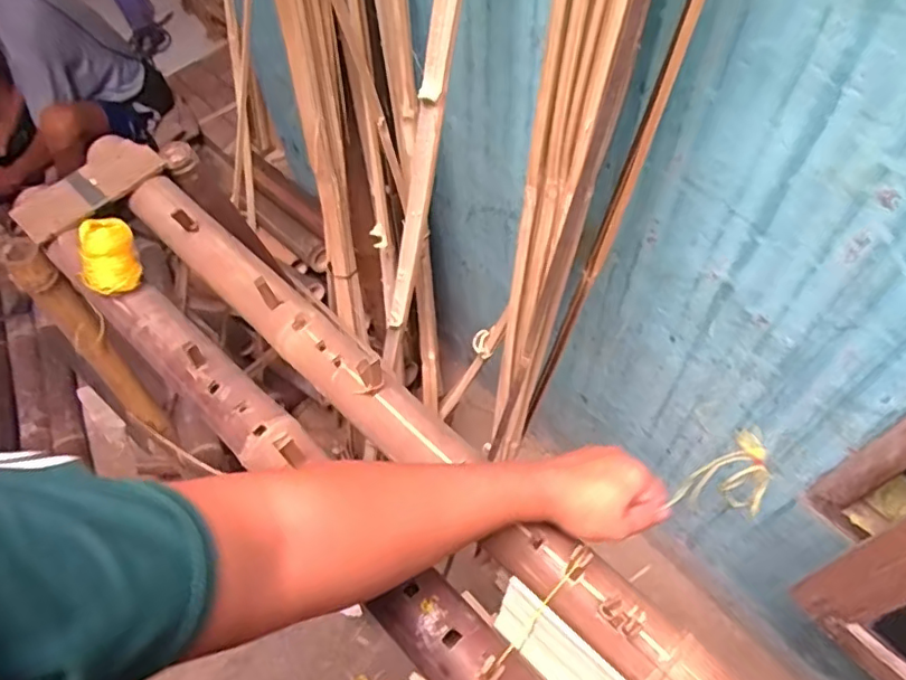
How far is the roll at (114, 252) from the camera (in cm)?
75.3
